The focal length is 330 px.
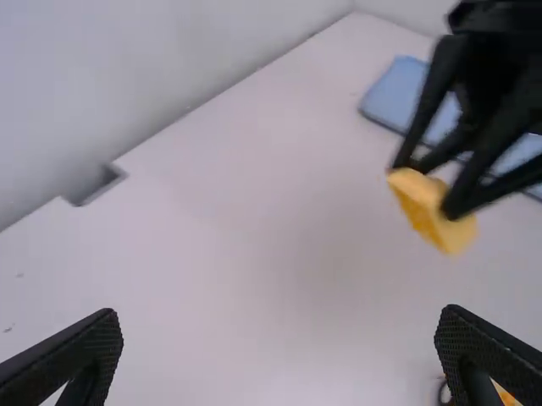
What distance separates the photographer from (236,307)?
298 millimetres

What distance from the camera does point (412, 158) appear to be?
0.573ft

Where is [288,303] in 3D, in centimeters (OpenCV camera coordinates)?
(0.9, 9.1, 30.9)

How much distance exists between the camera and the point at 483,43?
15.8cm

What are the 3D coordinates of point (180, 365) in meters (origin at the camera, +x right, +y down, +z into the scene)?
(-0.077, 0.127, 0.261)

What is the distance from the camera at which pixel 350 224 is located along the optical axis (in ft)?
1.255

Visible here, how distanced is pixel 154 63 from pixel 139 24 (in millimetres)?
49

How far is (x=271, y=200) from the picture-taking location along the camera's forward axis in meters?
0.388

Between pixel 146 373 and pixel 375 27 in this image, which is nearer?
pixel 146 373

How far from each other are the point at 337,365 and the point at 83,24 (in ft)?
1.249

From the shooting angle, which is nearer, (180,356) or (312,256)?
(180,356)

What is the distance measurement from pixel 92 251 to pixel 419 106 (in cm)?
30.1

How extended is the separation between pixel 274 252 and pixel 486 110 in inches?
8.82

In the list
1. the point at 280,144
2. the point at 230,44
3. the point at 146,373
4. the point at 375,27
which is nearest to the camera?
the point at 146,373

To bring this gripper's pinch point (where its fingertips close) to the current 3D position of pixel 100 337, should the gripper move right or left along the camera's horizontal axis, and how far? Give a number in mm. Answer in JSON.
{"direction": "left", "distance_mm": 46}

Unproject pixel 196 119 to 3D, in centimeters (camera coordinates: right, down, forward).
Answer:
(-11.4, -12.1, 46.0)

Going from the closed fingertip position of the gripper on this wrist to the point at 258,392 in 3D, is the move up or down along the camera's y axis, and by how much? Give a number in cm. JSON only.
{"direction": "down", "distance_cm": 11.2}

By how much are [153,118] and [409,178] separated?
37.5cm

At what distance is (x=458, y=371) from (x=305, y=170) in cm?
35.6

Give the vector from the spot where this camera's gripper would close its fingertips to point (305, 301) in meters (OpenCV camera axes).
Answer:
(0.025, 0.056, 0.218)

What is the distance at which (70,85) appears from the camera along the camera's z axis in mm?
318

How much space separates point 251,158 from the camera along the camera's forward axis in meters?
0.427

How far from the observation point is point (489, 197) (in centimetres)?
14.6

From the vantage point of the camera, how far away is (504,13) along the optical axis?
5.98 inches

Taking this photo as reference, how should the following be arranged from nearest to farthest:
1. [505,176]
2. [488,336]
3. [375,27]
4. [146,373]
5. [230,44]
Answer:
[488,336]
[505,176]
[146,373]
[230,44]
[375,27]

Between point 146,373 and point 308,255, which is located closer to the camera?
point 146,373

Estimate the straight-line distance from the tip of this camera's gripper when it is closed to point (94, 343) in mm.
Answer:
48
